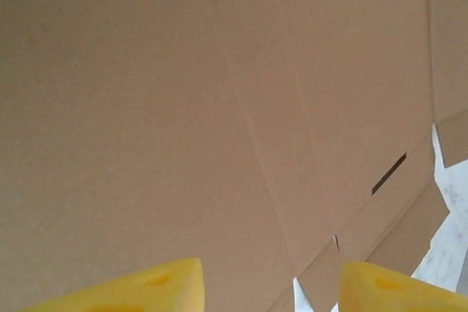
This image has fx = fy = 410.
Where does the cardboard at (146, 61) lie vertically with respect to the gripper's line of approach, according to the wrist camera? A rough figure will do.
2 centimetres up.
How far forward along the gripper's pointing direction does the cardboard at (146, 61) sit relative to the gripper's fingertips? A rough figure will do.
10 centimetres.
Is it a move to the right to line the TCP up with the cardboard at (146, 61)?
No.
